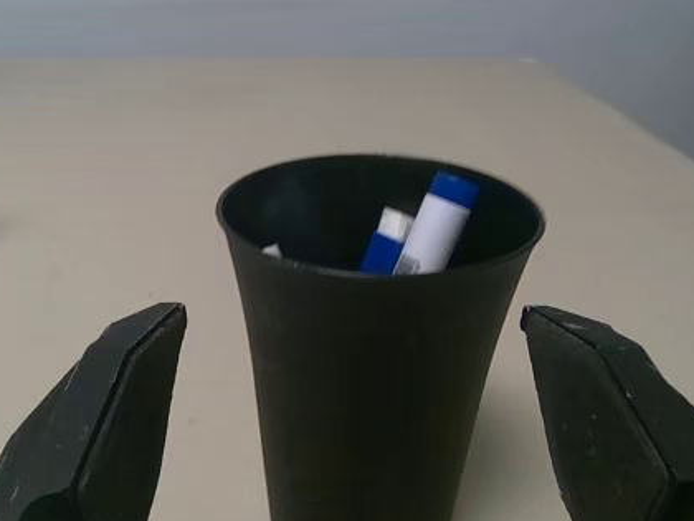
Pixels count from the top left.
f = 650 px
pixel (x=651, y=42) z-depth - 141.6 cm
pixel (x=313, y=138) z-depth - 64.2 cm
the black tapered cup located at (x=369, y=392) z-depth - 16.0 cm
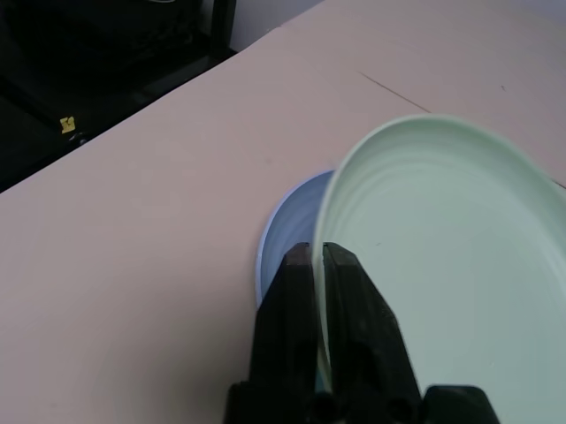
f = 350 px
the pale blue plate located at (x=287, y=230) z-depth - 21.0 cm
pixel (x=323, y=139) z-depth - 29.4 cm
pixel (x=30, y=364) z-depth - 15.0 cm
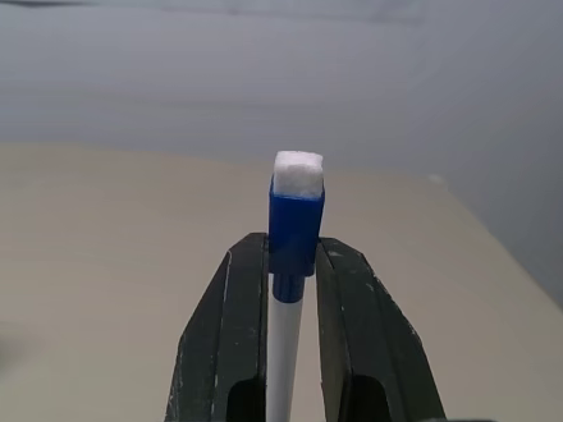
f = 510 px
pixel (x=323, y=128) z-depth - 137.3 cm
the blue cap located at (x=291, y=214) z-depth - 12.6 cm
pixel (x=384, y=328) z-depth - 9.5 cm
